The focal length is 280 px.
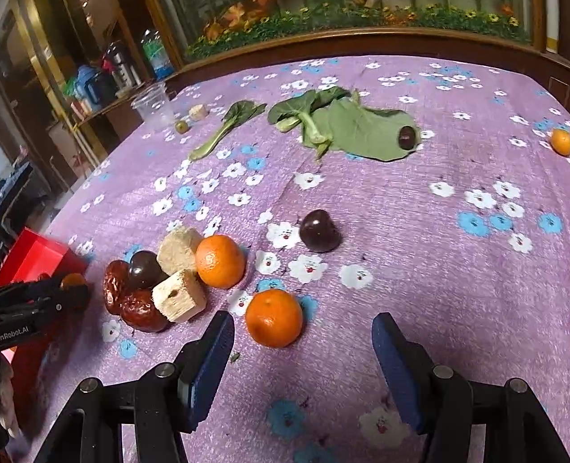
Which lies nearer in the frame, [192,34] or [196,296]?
[196,296]

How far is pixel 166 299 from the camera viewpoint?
159 mm

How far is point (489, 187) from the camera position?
186 millimetres

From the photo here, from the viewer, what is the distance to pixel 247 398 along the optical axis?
5.27 inches

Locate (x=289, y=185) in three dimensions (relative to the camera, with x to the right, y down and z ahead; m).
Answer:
(0.003, -0.041, 0.245)

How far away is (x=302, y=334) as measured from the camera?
152 millimetres

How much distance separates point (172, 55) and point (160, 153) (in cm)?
123.2

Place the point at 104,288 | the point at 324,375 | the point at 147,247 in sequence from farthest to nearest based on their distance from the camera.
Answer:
the point at 147,247 → the point at 104,288 → the point at 324,375

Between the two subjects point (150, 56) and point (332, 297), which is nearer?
point (332, 297)

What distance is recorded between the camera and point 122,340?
18.1 cm

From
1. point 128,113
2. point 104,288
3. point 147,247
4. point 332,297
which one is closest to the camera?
point 332,297

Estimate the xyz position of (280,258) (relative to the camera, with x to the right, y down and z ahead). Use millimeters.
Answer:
(-3, 19, 195)

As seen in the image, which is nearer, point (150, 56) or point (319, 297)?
point (319, 297)

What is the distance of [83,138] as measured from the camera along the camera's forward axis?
1644 mm

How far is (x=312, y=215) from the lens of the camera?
18.2 cm

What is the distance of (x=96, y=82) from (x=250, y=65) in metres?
1.01

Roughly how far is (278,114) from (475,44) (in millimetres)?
1071

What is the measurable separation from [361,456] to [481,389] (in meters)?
0.08

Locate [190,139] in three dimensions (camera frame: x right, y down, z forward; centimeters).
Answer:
(-14.5, -14.2, 39.0)

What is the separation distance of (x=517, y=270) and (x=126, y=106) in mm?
1776

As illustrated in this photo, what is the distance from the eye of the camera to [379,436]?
10.3 cm

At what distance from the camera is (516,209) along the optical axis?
164 mm

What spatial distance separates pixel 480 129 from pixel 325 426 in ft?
1.08
